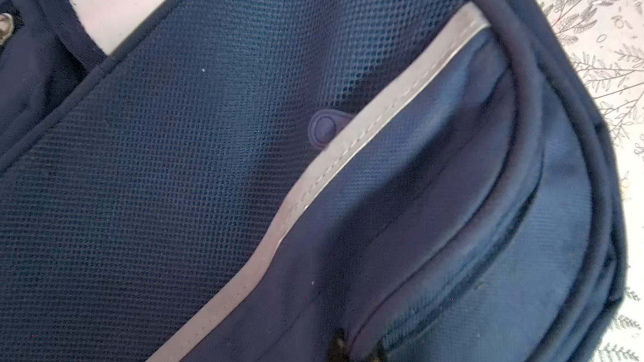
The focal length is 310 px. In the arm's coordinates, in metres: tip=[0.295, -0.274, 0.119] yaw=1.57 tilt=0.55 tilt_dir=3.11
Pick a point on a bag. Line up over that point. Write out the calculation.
Bag: at (321, 156)
Where the gripper would land: (352, 317)
Error right in the picture ≈ -0.011 m
Error up in the picture ≈ 0.055 m
Picture right, in the arm's axes = (cos(yaw), sin(yaw)) = (cos(1.57), sin(1.57)) = (0.001, 1.000)
Picture up, in the arm's axes = (-sin(yaw), cos(yaw)) = (-1.000, 0.001)
Move = error right * picture right + error up * picture up = -0.011 * (0.001, 1.000) + 0.055 * (-1.000, 0.001) = (-0.055, -0.011) m
New position = tip + move = (0.295, -0.274) + (-0.055, -0.011) = (0.240, -0.285) m
Length of the move = sqrt((-0.055)^2 + (-0.011)^2) = 0.056 m
Lined up before moving (within 0.02 m)? 0.056 >= 0.02, so no
